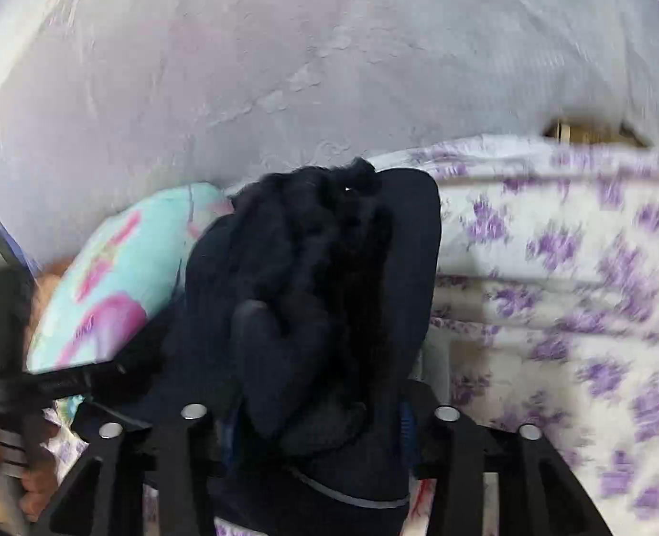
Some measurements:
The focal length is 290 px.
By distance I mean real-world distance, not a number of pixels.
Prompt: what is distance between the spot at (354, 65) and the spot at (483, 72)
Response: It's about 136 mm.

Prompt: Range to the spot at (354, 65)?
Response: Its depth is about 263 mm.

Prompt: Which is farther out, the spot at (95, 300) or the spot at (275, 52)?
Response: Probably the spot at (95, 300).

